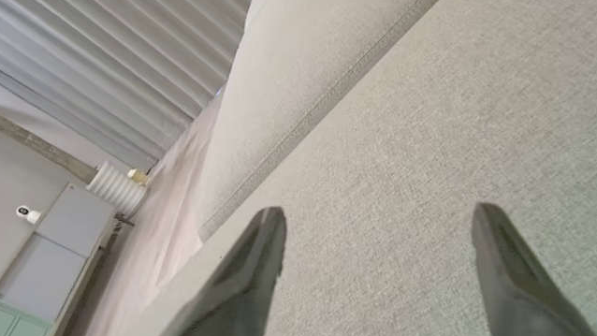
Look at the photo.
**Question:** Check whether the distance from the camera to pixel 29,261 exceeds 6 m. (Y/N)
**Answer:** N.

**Question:** which one closer to camera, the low cabinet at pixel 25,297 or pixel 121,159?
**Answer:** Of the low cabinet at pixel 25,297 and pixel 121,159, nearest the camera position is the low cabinet at pixel 25,297.

**Question:** What depth does the camera see pixel 11,35 at? (Unit: m)
**Answer:** The z-distance from the camera to pixel 11,35 is 3.77 m.

**Question:** I need the actual distance from pixel 121,159 to the low cabinet at pixel 25,297, not the on-screen one. (Unit: m)
**Answer:** The estimated distance from the low cabinet at pixel 25,297 to pixel 121,159 is 1.93 m.

**Question:** Depth to pixel 158,122, please. (Unit: m)
**Answer:** Pixel 158,122 lies at roughly 4.14 m from the camera.

**Question:** What's the camera depth reading for pixel 112,129? (Unit: m)
**Answer:** The distance between the lens and pixel 112,129 is 4.15 m.

**Question:** Pixel 183,48 closer than 9 m to the lens? (Y/N)
**Answer:** Y.

